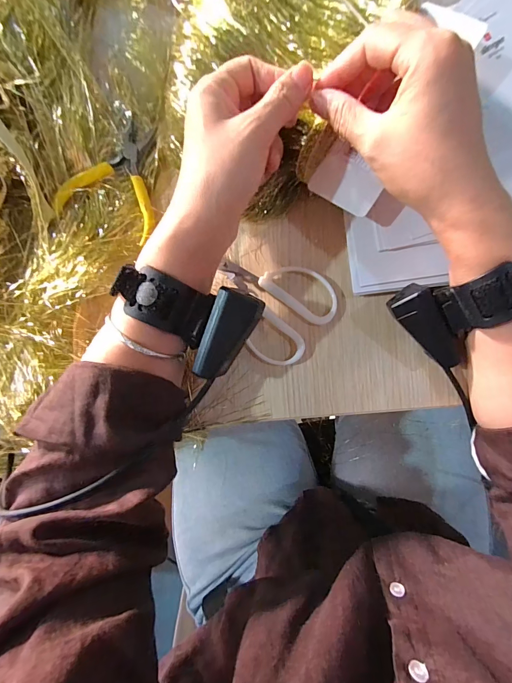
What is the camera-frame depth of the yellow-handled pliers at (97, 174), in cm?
29.9
